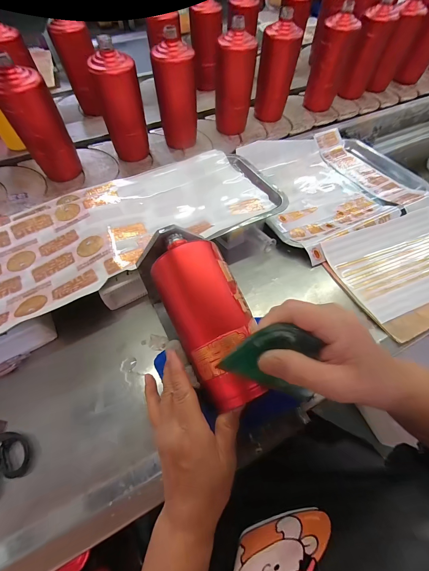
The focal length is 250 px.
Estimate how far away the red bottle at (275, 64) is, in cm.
58.8
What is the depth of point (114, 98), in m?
0.46
